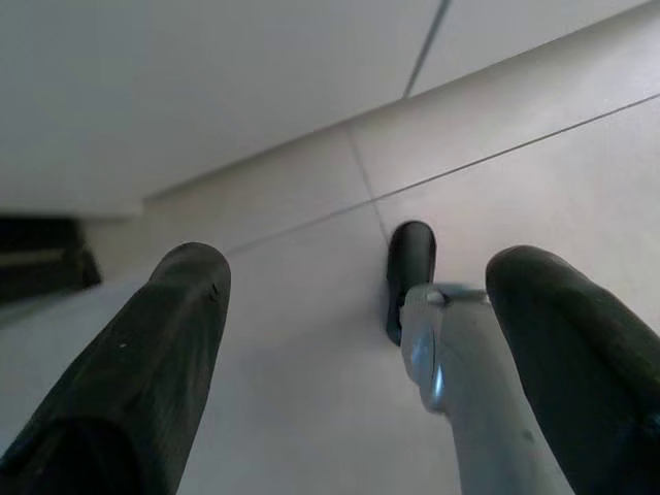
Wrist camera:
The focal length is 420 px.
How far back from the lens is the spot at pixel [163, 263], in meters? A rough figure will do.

0.09 m

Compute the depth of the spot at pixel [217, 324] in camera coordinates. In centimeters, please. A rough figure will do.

9 cm

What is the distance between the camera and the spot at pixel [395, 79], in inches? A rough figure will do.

18 in

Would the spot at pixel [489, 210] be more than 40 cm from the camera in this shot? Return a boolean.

true

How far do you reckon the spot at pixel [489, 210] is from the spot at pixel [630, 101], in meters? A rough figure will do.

0.27 m

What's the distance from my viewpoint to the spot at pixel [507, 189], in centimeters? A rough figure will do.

61 cm

